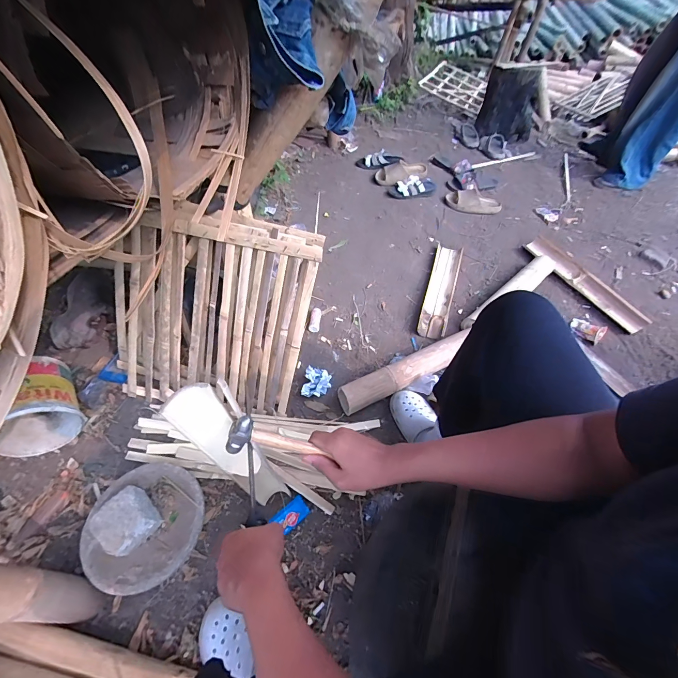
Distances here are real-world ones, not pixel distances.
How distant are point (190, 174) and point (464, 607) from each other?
2.458 feet

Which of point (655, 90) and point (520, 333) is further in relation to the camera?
point (655, 90)

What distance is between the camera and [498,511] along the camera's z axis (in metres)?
0.53

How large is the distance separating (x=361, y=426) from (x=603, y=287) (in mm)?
1107

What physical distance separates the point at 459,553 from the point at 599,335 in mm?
982

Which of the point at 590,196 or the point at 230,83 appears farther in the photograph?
the point at 590,196

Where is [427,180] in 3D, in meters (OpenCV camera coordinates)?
(0.433, -0.781, 1.588)

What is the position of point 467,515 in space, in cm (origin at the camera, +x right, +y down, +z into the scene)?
(21.7, 29.8, 54.4)

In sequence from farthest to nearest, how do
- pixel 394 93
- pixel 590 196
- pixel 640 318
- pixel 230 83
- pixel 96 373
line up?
pixel 394 93, pixel 590 196, pixel 640 318, pixel 96 373, pixel 230 83

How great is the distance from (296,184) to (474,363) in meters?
1.31

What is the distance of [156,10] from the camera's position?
0.48 m

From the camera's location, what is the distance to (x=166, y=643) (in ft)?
2.12

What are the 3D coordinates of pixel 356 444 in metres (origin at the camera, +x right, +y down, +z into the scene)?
(0.024, 0.146, 0.448)

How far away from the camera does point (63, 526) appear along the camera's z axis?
75.1 cm

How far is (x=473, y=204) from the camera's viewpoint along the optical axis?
150.4cm

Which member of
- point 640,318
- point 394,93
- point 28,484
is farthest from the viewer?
point 394,93

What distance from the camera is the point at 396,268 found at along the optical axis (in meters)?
1.30

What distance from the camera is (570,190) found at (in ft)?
5.67

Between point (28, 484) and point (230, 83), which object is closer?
point (230, 83)

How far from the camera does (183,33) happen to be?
0.49 meters

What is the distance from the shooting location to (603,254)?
1.40 m

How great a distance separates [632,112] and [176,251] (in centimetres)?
216.0

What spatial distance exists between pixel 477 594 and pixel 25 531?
96.0cm
